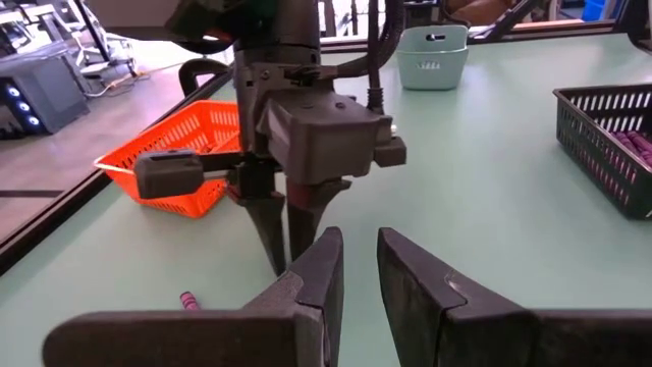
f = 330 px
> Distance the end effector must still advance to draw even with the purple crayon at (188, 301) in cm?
Looks like 11.2 centimeters.
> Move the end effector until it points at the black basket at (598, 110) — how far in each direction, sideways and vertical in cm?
Move 27.3 centimeters to the right and 1.3 centimeters up to align with the black basket at (598, 110).
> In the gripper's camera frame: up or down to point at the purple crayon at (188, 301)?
Down in the wrist-cam view.
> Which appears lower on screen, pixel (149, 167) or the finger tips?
The finger tips are lower in the picture.
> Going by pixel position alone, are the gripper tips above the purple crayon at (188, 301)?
Yes.
